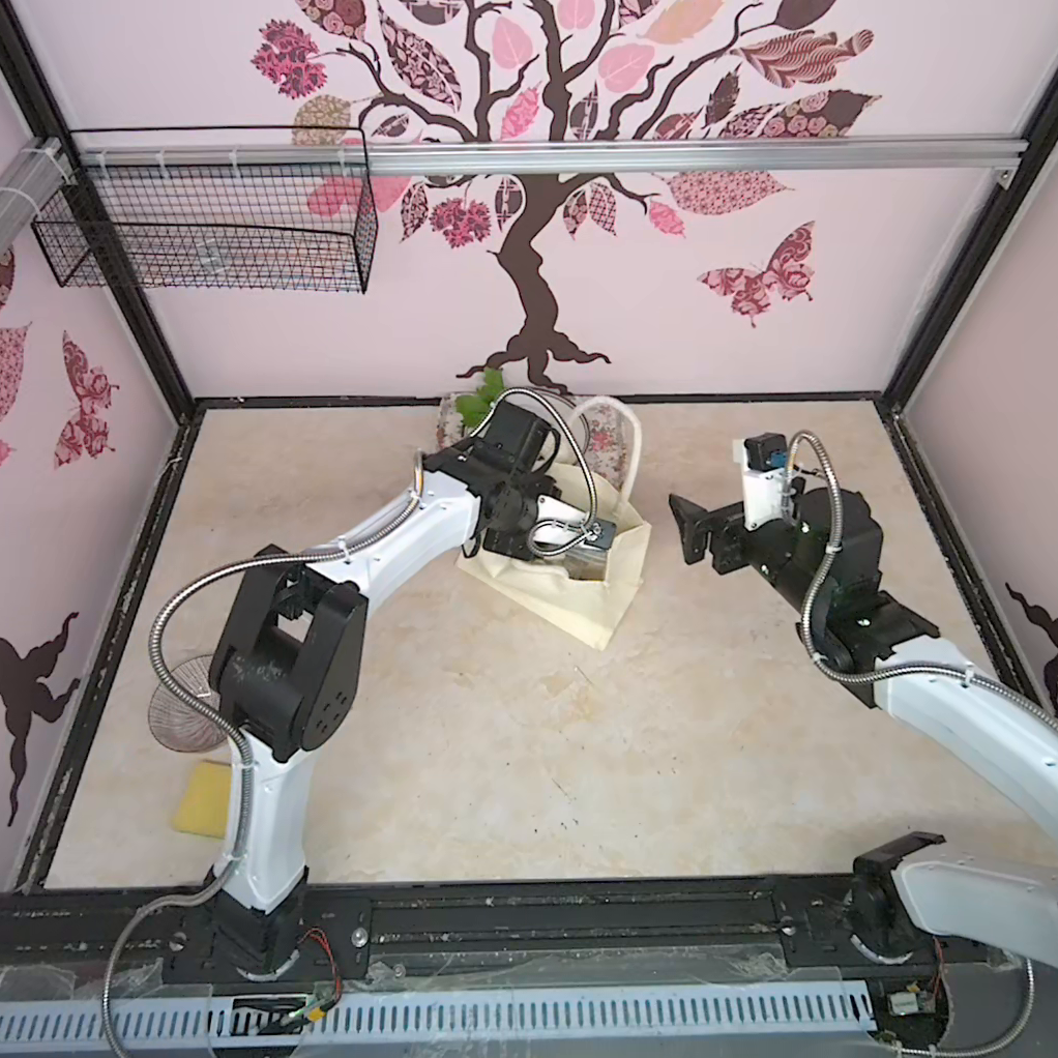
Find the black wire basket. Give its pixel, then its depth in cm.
(133, 219), 97.7 cm
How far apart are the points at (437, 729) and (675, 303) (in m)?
0.715
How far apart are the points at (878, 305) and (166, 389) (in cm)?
113.0
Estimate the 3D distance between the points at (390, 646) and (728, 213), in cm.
74.0
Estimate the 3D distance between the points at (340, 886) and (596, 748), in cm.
31.5
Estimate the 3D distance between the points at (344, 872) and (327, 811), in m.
0.071
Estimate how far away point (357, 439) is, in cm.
119.9
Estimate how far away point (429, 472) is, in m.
0.684
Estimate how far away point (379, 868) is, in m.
0.799
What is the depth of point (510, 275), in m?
1.119
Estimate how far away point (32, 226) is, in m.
0.827
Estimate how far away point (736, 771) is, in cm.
86.2
